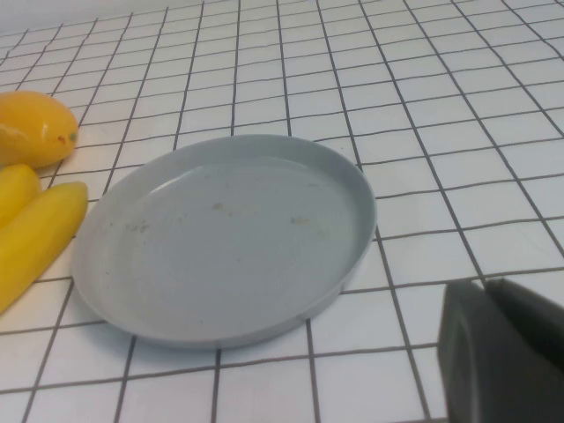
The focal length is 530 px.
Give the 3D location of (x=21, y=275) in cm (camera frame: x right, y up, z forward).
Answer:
(-15.4, -3.1, 32.2)

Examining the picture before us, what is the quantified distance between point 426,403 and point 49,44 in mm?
652

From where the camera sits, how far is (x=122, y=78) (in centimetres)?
58.3

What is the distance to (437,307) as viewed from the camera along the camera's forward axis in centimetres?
29.2

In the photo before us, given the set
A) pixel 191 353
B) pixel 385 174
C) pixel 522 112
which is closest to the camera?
pixel 191 353

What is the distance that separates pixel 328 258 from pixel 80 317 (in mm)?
153

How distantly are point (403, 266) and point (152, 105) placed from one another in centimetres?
31.9

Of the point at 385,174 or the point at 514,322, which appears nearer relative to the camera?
the point at 514,322

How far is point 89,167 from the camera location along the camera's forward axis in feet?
1.476

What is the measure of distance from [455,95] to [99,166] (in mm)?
310

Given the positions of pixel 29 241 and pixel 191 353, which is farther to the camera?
pixel 29 241

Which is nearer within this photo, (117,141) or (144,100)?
(117,141)

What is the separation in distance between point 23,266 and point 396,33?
17.57 inches

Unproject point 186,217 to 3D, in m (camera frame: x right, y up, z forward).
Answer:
(-0.067, 0.004, 0.379)

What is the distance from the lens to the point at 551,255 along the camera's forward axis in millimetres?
312

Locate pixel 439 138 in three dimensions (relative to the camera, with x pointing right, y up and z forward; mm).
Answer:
(124, 66, 418)

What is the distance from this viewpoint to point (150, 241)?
14.29 inches

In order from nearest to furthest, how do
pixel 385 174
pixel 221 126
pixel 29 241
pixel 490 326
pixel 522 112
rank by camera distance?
pixel 490 326 < pixel 29 241 < pixel 385 174 < pixel 522 112 < pixel 221 126

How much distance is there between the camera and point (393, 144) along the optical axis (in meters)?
0.420

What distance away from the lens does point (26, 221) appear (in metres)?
0.340

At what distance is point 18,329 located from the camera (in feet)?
1.049

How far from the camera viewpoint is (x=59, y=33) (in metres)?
0.721

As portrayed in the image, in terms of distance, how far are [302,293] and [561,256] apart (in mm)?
151
